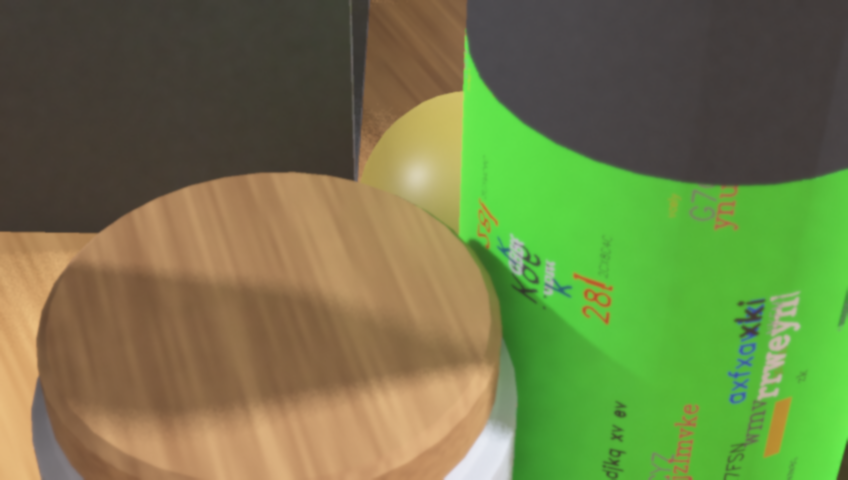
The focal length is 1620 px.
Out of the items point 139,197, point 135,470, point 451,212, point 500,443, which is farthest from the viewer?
point 139,197

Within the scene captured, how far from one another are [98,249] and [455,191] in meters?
0.138

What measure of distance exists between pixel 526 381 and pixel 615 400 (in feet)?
0.066

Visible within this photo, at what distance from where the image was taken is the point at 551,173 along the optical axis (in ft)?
0.925

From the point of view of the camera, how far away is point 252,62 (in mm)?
451

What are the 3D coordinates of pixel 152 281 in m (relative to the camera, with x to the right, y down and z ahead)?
(-0.049, 0.008, 0.293)

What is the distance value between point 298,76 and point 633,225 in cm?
19.4

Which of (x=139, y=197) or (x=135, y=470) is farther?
(x=139, y=197)

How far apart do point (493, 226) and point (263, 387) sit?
0.058 meters

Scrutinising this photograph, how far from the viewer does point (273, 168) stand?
1.560ft

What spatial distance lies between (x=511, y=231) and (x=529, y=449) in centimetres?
5.4

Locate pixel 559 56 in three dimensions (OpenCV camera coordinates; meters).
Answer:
(0.022, -0.030, 0.266)

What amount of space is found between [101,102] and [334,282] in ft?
0.621

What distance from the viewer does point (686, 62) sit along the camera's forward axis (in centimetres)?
25.4

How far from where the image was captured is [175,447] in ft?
0.865

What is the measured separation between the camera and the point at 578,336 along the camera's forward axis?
30.1 cm

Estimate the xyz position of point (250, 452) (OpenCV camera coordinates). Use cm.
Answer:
(-2.8, 3.4, 26.3)

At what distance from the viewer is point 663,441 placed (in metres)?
0.312

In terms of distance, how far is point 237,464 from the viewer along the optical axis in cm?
26.1

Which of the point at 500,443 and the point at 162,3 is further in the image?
the point at 162,3

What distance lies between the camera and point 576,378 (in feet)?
1.012

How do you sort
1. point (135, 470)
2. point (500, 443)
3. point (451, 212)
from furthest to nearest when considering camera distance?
point (451, 212) → point (500, 443) → point (135, 470)
